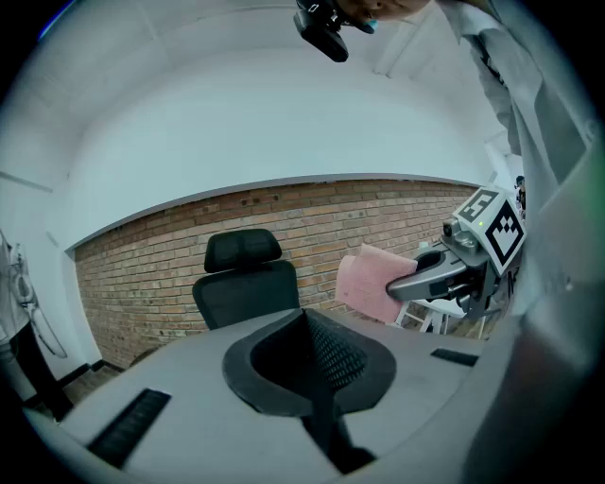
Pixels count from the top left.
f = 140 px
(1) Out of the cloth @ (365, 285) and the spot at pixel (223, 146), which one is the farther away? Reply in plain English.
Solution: Between the cloth @ (365, 285) and the spot at pixel (223, 146), the object deeper in the scene is the spot at pixel (223, 146).
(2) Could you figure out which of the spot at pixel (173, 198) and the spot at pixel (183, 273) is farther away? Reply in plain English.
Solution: Comparing the spot at pixel (183, 273) and the spot at pixel (173, 198), the more distant object is the spot at pixel (183, 273).
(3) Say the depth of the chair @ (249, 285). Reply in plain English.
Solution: Seen from the camera, the chair @ (249, 285) lies at a depth of 708 mm.
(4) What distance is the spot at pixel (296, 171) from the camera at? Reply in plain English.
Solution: The distance from the camera to the spot at pixel (296, 171) is 730 mm.
